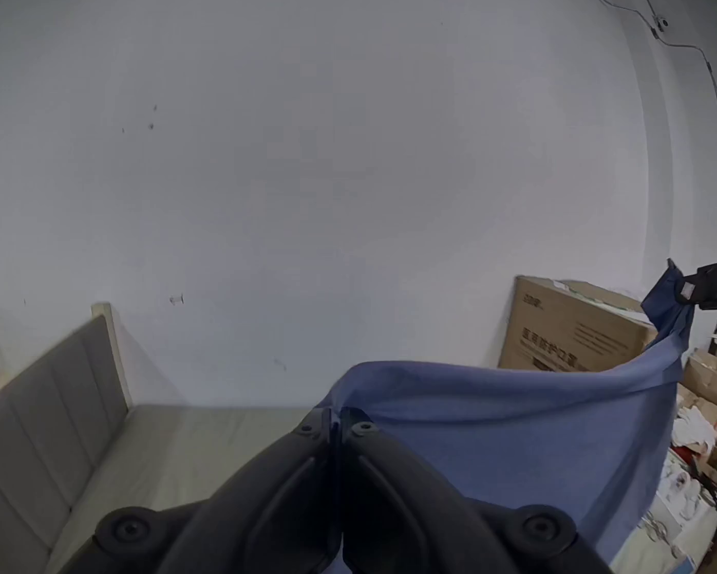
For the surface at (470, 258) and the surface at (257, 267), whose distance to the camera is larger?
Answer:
Comparing how far the surface at (470, 258) and the surface at (257, 267) are from the camera, the farther is the surface at (470, 258).
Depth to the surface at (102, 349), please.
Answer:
The surface at (102, 349) is at a depth of 0.658 metres.
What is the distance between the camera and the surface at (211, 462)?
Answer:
Seen from the camera, the surface at (211, 462) lies at a depth of 0.649 metres.
